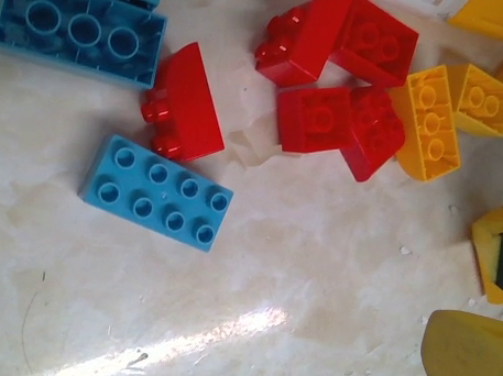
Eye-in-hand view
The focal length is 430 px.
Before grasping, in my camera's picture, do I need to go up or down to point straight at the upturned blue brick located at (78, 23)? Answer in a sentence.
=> Go up to aim at the upturned blue brick located at (78, 23).
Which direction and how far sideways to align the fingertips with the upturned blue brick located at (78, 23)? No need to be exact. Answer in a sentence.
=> It's 0.05 metres to the left.
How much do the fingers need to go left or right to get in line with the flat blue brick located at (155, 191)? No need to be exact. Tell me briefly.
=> Should be 0.02 metres to the left.
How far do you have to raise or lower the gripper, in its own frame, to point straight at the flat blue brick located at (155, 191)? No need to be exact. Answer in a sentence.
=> For the arm to point straight at the flat blue brick located at (155, 191), its up/down shift in the gripper's frame is 0.02 metres down.
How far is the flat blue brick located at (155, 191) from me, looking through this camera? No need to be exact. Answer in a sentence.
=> Its depth is about 0.19 metres.
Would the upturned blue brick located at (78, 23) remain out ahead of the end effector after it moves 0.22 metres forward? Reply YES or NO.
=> NO
